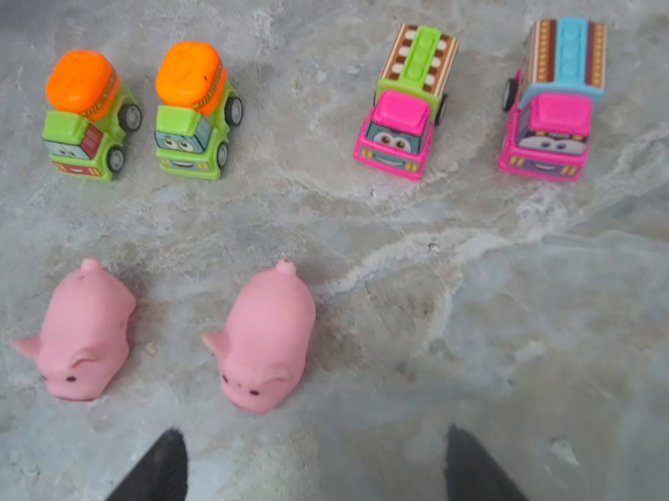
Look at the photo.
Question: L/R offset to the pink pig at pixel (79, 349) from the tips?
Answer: 8.3 centimeters to the left

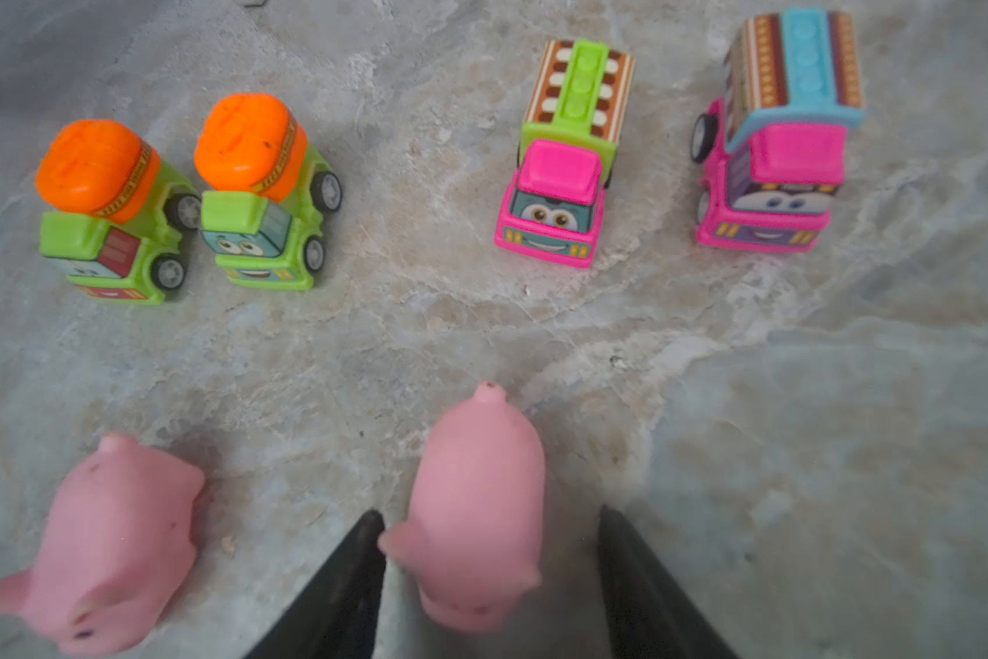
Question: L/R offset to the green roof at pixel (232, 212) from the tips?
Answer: 7.1 centimeters to the left

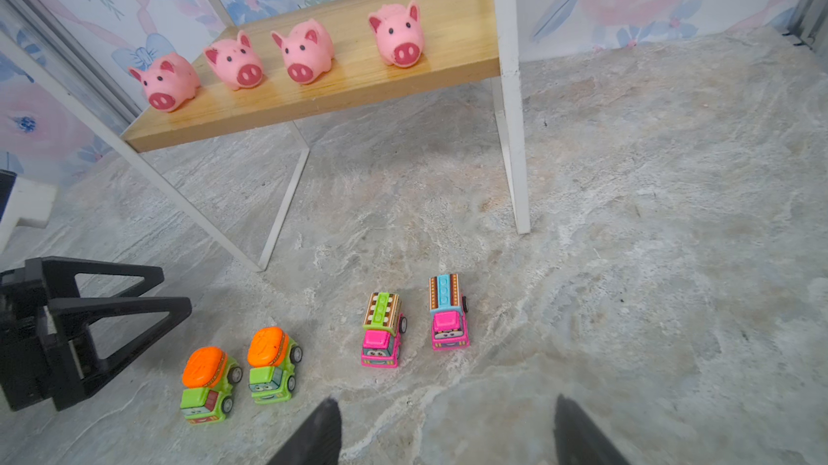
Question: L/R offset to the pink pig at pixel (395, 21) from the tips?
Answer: 2.9 centimeters to the left

